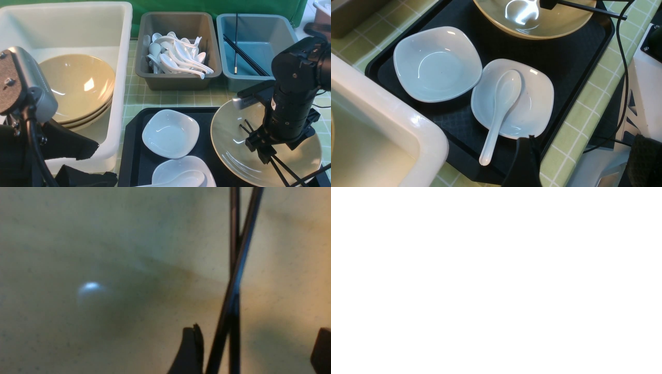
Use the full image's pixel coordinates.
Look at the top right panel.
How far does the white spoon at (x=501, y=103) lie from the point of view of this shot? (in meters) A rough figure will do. That's 0.37 meters.
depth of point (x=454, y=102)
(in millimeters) 374 millimeters or so.
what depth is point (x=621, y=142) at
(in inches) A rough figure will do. It's 23 inches away.
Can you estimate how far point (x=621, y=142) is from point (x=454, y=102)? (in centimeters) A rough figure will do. Best guess: 45 centimeters.
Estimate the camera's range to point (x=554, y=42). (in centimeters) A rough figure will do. 45 centimeters, roughly.
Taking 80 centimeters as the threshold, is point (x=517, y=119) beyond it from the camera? No
